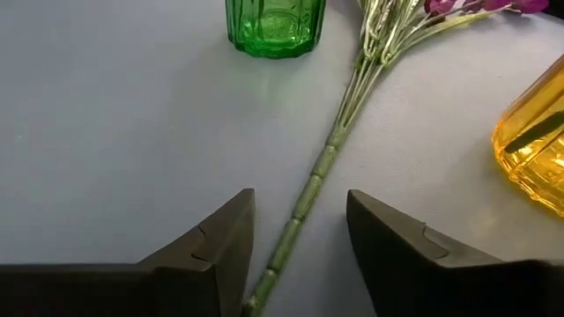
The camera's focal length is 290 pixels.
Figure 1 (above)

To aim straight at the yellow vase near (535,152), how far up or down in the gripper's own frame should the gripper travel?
1.8 centimetres up
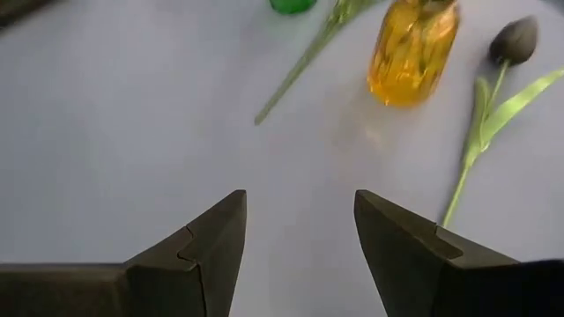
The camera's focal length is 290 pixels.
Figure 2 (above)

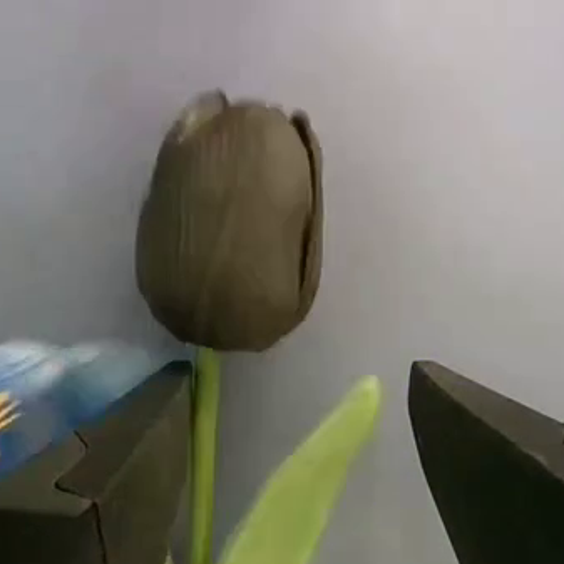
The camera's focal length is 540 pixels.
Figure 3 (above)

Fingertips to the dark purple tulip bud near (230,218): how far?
4.0 centimetres
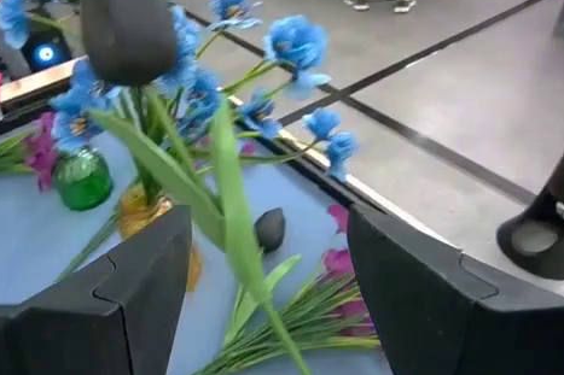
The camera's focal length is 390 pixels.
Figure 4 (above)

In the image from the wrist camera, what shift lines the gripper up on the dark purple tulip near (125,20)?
5.5 centimetres left, 5.2 centimetres up
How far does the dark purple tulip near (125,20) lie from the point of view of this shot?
15.0 centimetres
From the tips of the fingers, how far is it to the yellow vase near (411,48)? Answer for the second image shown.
16.4 centimetres
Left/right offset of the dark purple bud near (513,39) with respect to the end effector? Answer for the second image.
20.3 centimetres right
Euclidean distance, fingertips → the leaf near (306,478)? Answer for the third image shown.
2.5 centimetres
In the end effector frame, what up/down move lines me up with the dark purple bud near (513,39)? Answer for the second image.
6.3 centimetres up
